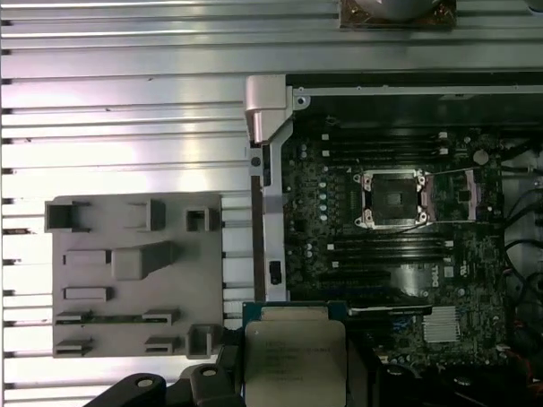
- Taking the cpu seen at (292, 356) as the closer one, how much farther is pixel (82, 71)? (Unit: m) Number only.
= 0.332
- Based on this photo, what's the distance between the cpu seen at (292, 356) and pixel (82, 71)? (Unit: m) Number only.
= 0.485
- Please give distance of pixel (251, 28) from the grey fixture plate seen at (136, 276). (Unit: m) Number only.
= 0.356
